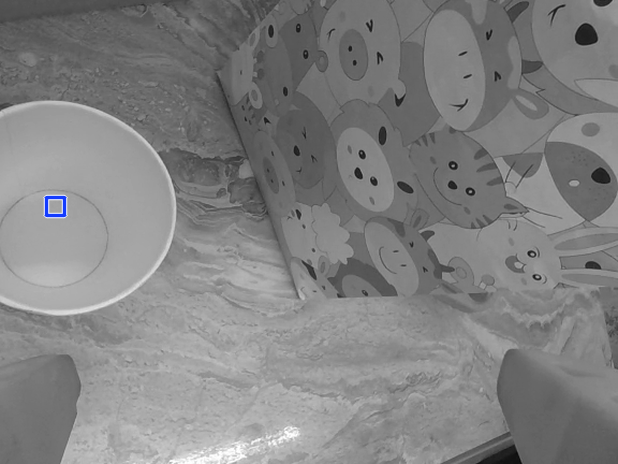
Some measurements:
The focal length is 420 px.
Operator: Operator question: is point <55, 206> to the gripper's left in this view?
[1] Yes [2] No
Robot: 1
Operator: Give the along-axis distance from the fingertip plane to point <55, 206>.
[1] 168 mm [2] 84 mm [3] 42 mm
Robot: 1
